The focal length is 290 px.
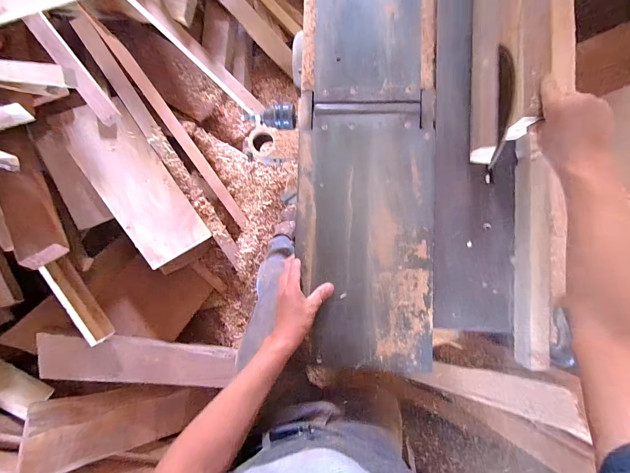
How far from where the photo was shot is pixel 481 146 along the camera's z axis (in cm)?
49.3

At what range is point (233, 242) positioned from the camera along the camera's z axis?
110.6 cm

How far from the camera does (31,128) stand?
2.641 ft

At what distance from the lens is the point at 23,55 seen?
2.401 feet

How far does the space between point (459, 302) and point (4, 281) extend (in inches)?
50.47

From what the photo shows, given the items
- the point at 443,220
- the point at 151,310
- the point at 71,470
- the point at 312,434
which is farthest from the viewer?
the point at 151,310

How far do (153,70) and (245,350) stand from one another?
1.017 m

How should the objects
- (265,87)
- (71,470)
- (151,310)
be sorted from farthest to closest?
1. (265,87)
2. (151,310)
3. (71,470)

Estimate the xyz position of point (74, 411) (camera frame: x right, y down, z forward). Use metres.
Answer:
(-0.712, 0.518, 0.863)

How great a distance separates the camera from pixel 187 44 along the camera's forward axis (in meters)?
0.955

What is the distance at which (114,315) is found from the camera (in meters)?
1.020

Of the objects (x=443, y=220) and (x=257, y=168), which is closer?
(x=443, y=220)

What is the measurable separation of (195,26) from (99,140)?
0.676 meters

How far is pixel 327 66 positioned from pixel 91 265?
3.126ft

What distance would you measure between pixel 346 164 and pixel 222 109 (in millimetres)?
837

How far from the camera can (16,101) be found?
766 millimetres

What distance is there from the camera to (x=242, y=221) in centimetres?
111.0

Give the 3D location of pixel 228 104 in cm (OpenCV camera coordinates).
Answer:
(-35.5, -54.1, 119.8)

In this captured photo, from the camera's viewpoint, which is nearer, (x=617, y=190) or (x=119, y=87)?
(x=617, y=190)

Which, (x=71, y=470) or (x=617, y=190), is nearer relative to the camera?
(x=617, y=190)

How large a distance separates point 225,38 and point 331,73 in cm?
91.0

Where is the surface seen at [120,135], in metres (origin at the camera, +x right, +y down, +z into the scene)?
(-0.620, -0.321, 0.928)

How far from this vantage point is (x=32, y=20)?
2.195 ft
